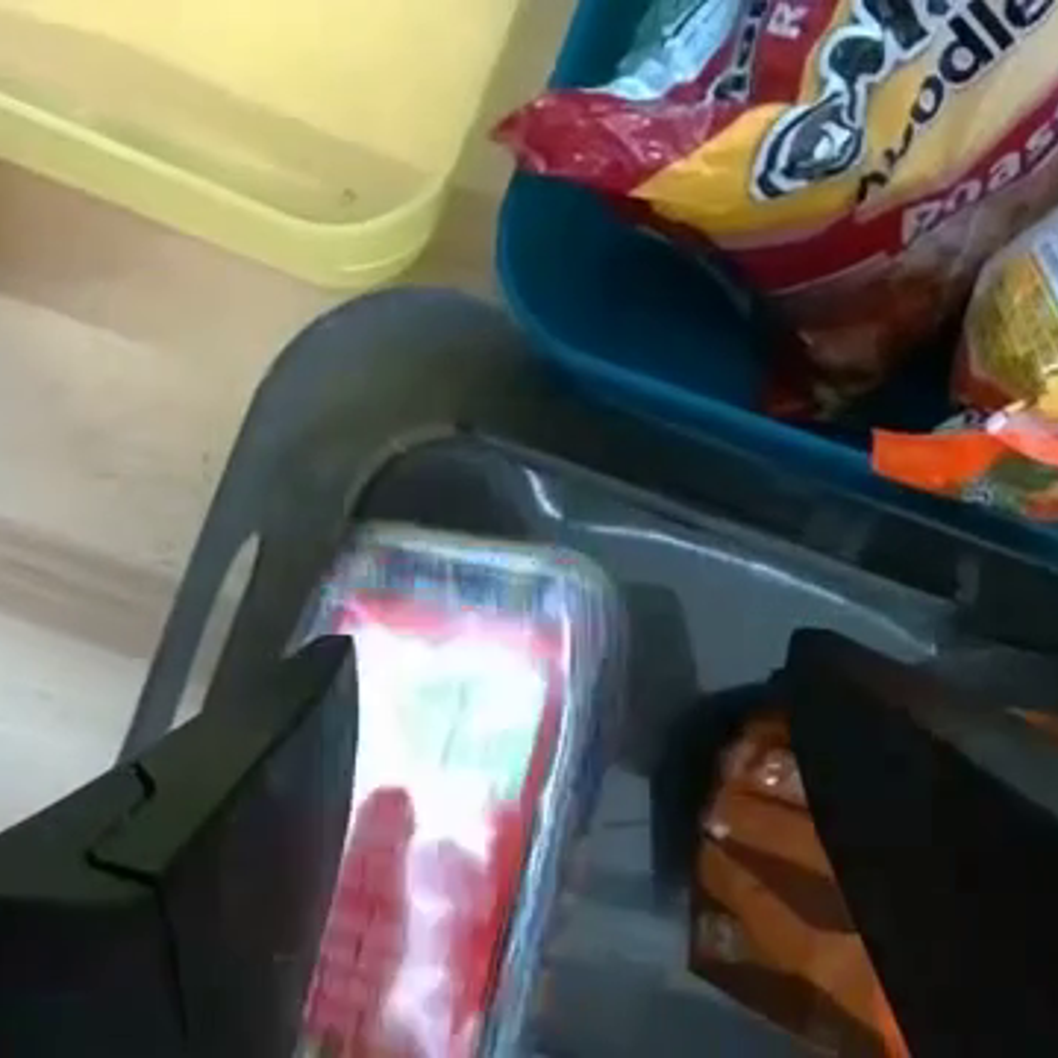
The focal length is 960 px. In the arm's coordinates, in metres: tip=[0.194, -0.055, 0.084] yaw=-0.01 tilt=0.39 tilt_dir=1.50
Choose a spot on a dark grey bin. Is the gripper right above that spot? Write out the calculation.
Dark grey bin: pixel (339, 371)
Spot straight below the gripper: (543, 623)
Error right in the picture ≈ -0.044 m
Error up in the picture ≈ 0.054 m
Picture right, in the arm's axes = (cos(yaw), sin(yaw)) = (cos(-0.01), sin(-0.01)) = (1.000, -0.010)
Picture up, in the arm's axes = (-sin(yaw), cos(yaw)) = (0.010, 1.000)
Move = error right * picture right + error up * picture up = -0.044 * (1.000, -0.010) + 0.054 * (0.010, 1.000) = (-0.043, 0.054) m
Goal = tip + move = (0.194, -0.055) + (-0.043, 0.054) = (0.151, -0.001) m
Distance to move = sqrt((-0.043)^2 + 0.054^2) = 0.069 m
Lined up (within 0.02 m)? 0.069 >= 0.02, so no
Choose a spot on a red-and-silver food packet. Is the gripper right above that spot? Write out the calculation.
Red-and-silver food packet: pixel (445, 747)
Spot straight below the gripper: (543, 623)
Error right in the picture ≈ -0.019 m
Error up in the picture ≈ -0.015 m
Picture right, in the arm's axes = (cos(yaw), sin(yaw)) = (cos(-0.01), sin(-0.01)) = (1.000, -0.010)
Picture up, in the arm's axes = (-sin(yaw), cos(yaw)) = (0.010, 1.000)
Move = error right * picture right + error up * picture up = -0.019 * (1.000, -0.010) + (-0.015) * (0.010, 1.000) = (-0.019, -0.015) m
Goal = tip + move = (0.194, -0.055) + (-0.019, -0.015) = (0.175, -0.070) m
Distance to move = sqrt((-0.019)^2 + (-0.015)^2) = 0.024 m
Lined up (within 0.02 m)? 0.024 >= 0.02, so no
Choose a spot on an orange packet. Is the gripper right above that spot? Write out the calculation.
Orange packet: pixel (762, 853)
Spot straight below the gripper: (543, 623)
Error right in the picture ≈ 0.041 m
Error up in the picture ≈ -0.043 m
Picture right, in the arm's axes = (cos(yaw), sin(yaw)) = (cos(-0.01), sin(-0.01)) = (1.000, -0.010)
Picture up, in the arm's axes = (-sin(yaw), cos(yaw)) = (0.010, 1.000)
Move = error right * picture right + error up * picture up = 0.041 * (1.000, -0.010) + (-0.043) * (0.010, 1.000) = (0.041, -0.043) m
Goal = tip + move = (0.194, -0.055) + (0.041, -0.043) = (0.235, -0.098) m
Distance to move = sqrt(0.041^2 + (-0.043)^2) = 0.059 m
Lined up (within 0.02 m)? 0.059 >= 0.02, so no
